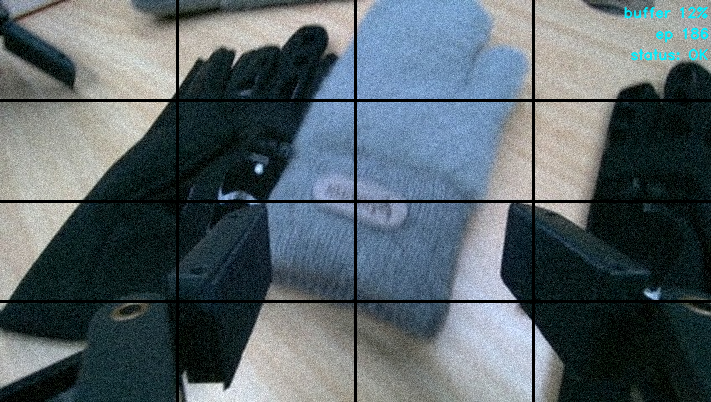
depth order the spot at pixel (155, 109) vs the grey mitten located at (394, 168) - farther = spot at pixel (155, 109)
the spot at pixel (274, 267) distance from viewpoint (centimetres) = 14
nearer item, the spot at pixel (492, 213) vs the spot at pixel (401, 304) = spot at pixel (401, 304)
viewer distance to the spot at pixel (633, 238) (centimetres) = 15
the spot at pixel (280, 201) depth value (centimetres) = 15
